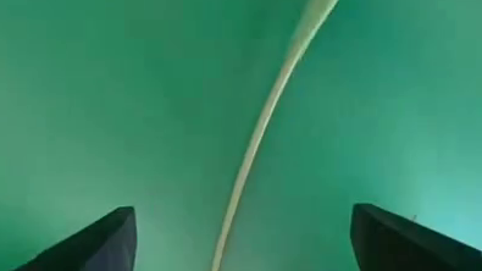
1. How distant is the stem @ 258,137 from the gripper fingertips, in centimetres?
About 10.2 centimetres straight-line.
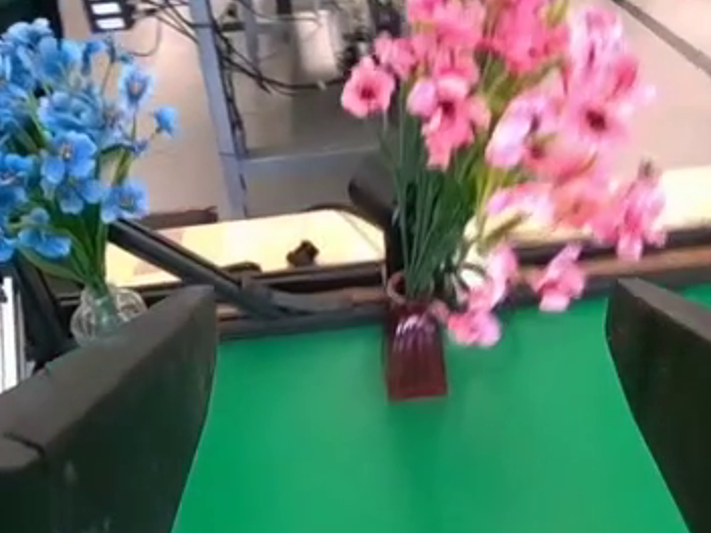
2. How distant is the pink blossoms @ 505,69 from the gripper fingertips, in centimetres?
About 24.2 centimetres straight-line.
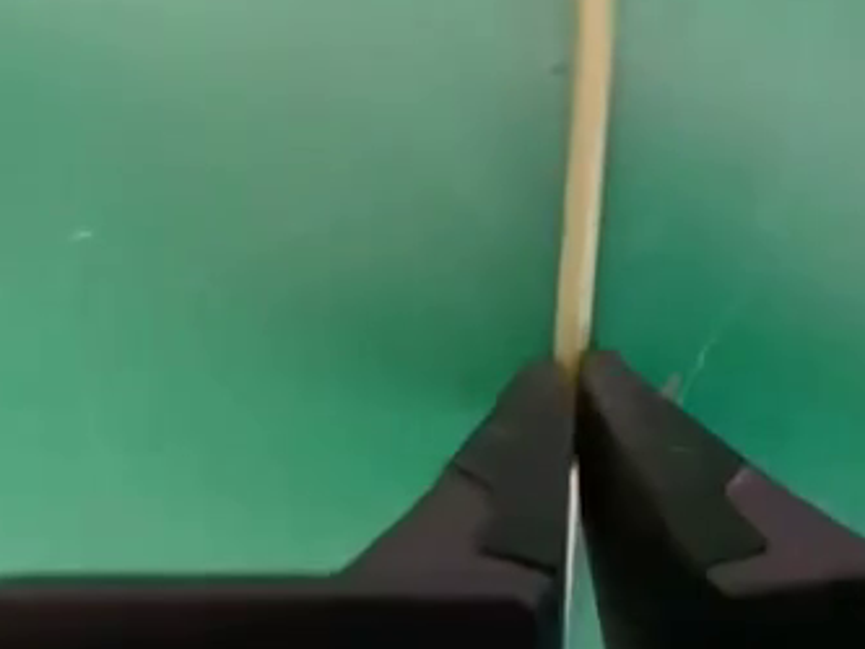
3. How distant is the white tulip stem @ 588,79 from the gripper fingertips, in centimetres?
About 4.0 centimetres straight-line.
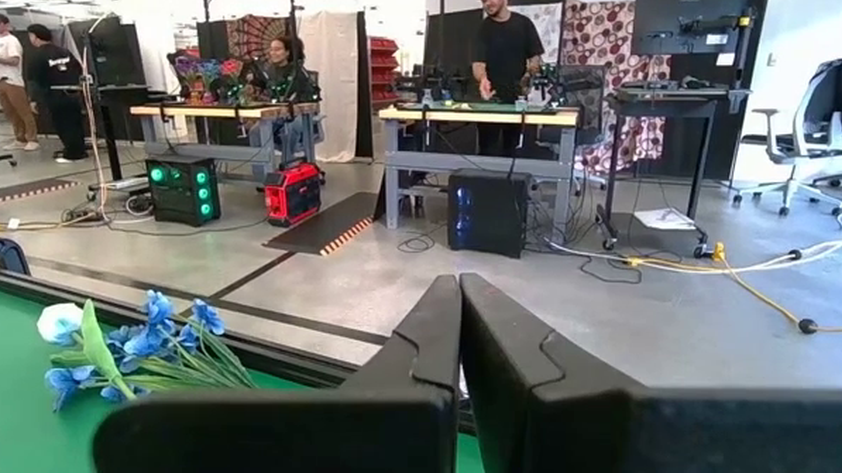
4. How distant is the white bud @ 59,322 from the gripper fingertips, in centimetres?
About 44.0 centimetres straight-line.
